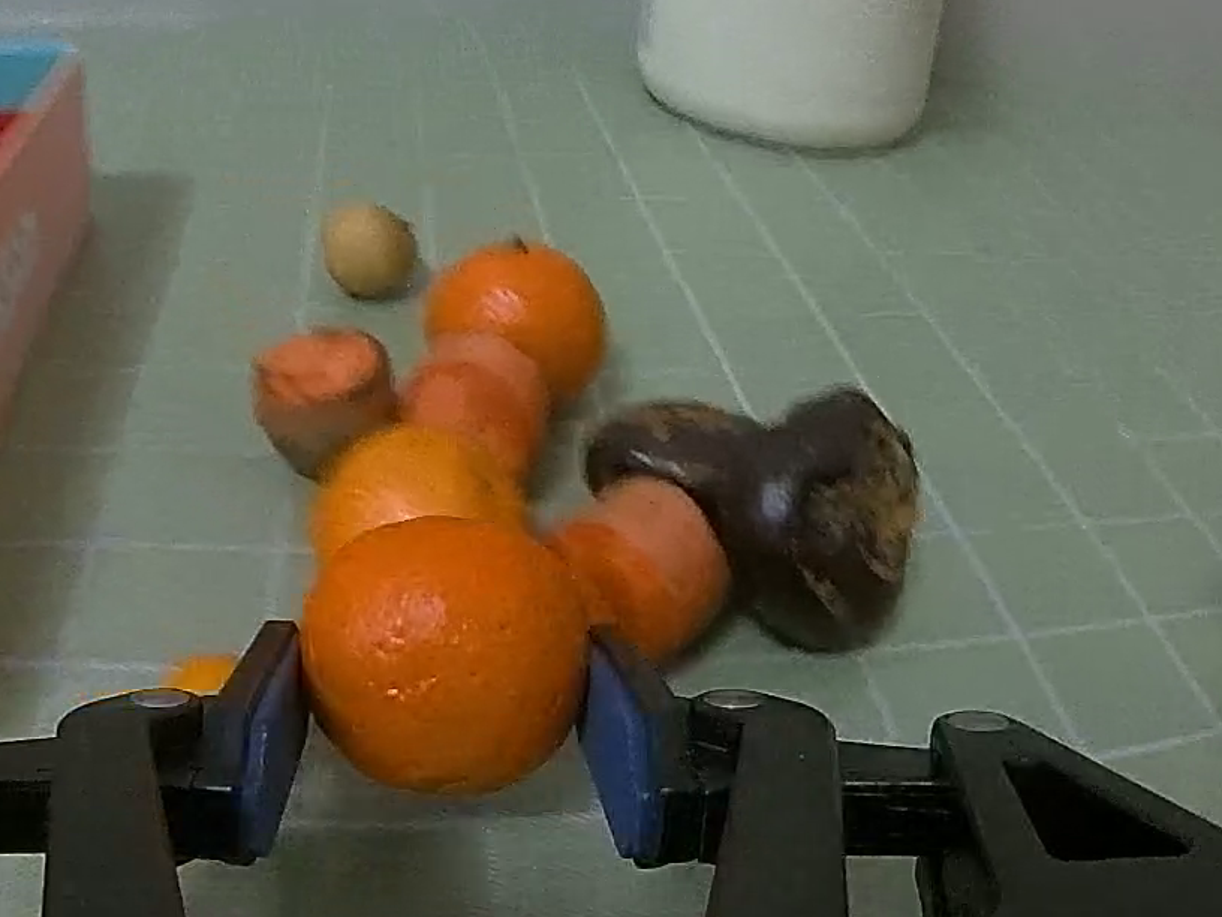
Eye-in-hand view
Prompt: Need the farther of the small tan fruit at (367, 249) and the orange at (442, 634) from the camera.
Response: The small tan fruit

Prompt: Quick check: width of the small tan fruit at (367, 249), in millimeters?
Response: 26 mm

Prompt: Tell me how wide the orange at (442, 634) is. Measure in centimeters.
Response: 3.6 cm

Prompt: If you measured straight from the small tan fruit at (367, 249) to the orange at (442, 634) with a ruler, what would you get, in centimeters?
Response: 18.7 cm

